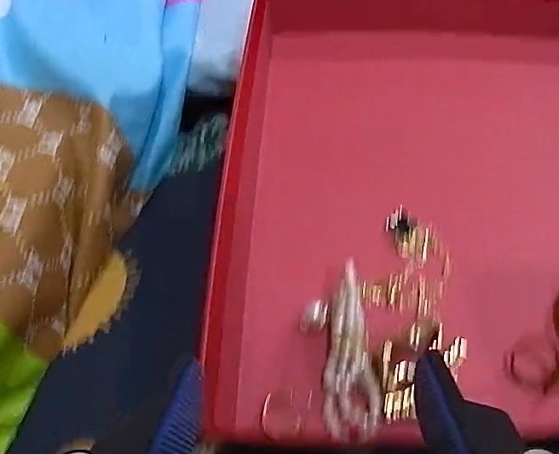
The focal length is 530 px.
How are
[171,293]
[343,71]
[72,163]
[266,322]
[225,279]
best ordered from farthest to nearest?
[343,71] > [72,163] > [171,293] > [266,322] > [225,279]

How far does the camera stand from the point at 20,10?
27.8 centimetres

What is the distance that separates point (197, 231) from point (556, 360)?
17.9 cm

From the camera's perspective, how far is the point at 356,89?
0.274m

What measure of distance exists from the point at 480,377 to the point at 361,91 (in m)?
0.161

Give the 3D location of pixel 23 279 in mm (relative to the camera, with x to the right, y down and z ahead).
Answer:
(-115, 24, 215)

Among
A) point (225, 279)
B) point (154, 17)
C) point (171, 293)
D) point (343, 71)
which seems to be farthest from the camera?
point (154, 17)

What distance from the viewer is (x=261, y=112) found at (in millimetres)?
261

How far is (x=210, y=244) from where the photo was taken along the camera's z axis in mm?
257

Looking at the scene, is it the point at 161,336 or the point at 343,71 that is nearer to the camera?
the point at 161,336

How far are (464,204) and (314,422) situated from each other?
119 millimetres

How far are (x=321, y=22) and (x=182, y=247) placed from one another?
15.3 centimetres

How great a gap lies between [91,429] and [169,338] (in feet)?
0.174

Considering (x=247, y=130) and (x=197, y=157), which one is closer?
(x=247, y=130)

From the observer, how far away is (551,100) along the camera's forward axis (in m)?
0.258

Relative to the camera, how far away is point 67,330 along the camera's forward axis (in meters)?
0.236

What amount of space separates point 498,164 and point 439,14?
10.3 centimetres

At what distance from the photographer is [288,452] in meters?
0.182

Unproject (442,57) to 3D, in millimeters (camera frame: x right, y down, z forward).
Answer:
(93, -98, 282)

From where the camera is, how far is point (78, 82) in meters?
0.263

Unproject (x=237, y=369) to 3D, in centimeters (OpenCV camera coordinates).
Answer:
(-1.7, 5.6, 20.0)

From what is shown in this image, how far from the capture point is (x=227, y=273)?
194 mm

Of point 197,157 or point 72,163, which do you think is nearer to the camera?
point 72,163
